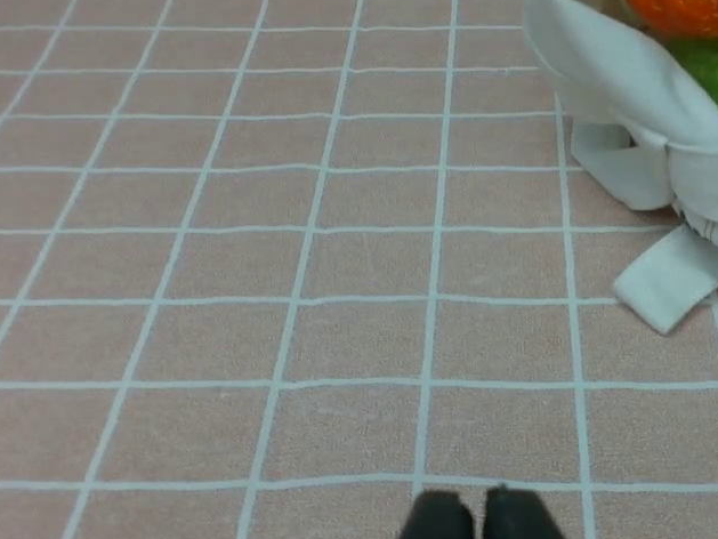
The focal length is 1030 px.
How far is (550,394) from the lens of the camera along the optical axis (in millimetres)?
314

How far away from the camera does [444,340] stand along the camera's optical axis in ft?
1.106

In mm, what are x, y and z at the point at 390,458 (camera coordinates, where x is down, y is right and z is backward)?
(56, 9, -302)

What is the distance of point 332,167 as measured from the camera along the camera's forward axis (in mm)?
418

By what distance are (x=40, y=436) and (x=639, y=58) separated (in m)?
0.214

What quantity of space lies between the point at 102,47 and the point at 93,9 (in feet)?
0.139

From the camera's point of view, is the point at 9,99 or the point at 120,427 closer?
the point at 120,427

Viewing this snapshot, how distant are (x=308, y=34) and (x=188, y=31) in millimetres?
59

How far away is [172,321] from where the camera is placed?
35.6 centimetres

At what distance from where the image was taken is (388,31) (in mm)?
501

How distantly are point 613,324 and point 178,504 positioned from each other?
149 millimetres

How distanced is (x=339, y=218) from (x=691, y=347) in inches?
5.52

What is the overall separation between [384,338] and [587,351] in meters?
0.067

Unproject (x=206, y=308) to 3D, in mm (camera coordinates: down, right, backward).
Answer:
(14, -52, -360)

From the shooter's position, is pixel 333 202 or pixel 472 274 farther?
pixel 333 202

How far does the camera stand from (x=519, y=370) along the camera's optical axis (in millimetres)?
323

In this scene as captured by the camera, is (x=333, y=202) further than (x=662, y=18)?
Yes

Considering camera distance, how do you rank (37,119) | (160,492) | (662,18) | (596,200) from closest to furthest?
(160,492) → (662,18) → (596,200) → (37,119)

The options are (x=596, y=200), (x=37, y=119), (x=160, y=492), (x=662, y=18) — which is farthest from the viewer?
(x=37, y=119)

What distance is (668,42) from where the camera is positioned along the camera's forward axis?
0.365 meters

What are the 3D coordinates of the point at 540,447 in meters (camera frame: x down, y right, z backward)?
(0.052, 0.053, -0.299)

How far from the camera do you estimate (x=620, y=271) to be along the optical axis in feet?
1.164

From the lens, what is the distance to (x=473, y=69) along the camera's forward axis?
0.469 metres
